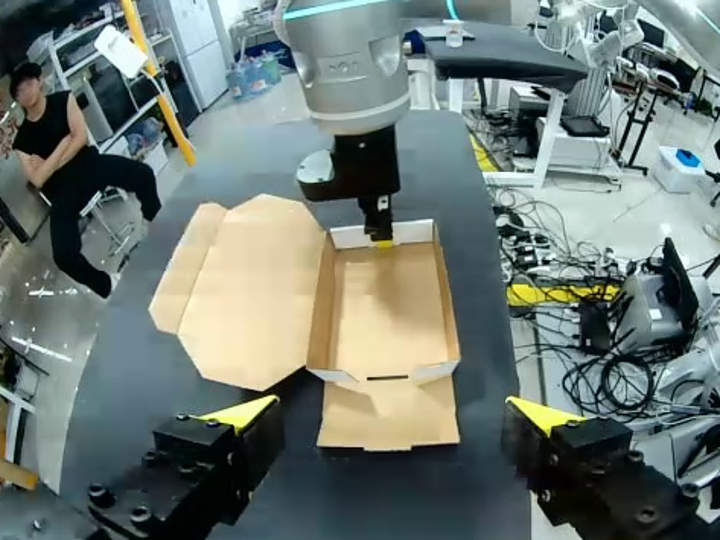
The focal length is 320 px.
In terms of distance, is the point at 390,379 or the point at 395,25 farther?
the point at 390,379

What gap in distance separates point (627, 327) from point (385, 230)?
100.2cm

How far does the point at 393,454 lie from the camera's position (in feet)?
0.908

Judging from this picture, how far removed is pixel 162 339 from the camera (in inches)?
16.15

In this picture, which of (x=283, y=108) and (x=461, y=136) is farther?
(x=283, y=108)

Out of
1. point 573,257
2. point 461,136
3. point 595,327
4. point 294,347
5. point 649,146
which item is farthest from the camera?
point 649,146

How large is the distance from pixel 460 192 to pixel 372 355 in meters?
0.303

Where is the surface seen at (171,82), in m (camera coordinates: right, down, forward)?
(-2.306, -2.236, 2.870)

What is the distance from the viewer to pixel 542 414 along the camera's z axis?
8.5cm

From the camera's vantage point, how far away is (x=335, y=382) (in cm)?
32.9

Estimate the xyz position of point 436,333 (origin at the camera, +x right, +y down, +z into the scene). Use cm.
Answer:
(8.4, 7.1, 34.7)

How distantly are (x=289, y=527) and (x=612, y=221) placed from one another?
6.316 feet

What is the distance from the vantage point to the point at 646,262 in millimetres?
1090

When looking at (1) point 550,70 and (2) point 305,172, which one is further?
(1) point 550,70

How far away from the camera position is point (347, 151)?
0.301 m

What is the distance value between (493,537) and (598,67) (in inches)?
81.73

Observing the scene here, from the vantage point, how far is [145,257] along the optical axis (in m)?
0.539

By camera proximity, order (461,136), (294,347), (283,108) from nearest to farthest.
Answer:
(294,347), (461,136), (283,108)

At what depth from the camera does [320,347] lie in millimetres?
342

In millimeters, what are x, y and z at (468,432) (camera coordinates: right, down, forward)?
(104, 161, 275)

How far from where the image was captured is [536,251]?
126.3 cm

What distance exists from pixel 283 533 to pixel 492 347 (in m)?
0.304

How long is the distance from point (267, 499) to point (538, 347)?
1007 millimetres
